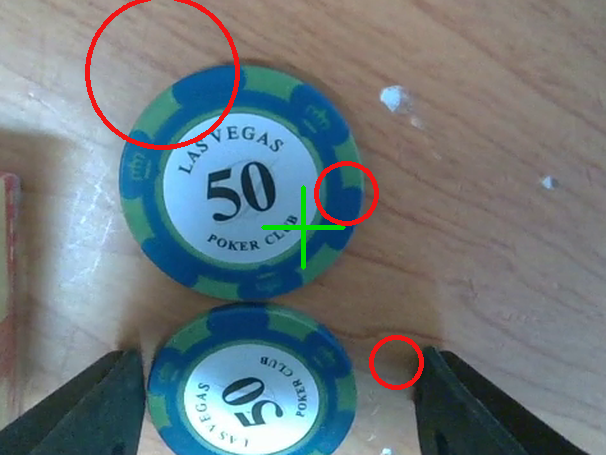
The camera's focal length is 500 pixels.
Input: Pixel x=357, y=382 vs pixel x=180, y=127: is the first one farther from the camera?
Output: Yes.
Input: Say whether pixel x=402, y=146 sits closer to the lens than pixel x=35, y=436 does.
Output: No.
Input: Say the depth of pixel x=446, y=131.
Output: Approx. 8.2 cm.
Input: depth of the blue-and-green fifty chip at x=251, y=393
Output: Approx. 9.6 cm.
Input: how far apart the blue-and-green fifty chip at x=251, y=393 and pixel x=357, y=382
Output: Approx. 2.1 cm.
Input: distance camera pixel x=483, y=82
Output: Approx. 8.0 cm.
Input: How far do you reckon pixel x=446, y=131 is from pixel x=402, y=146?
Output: Approx. 0.8 cm.
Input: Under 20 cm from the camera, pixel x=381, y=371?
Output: Yes.
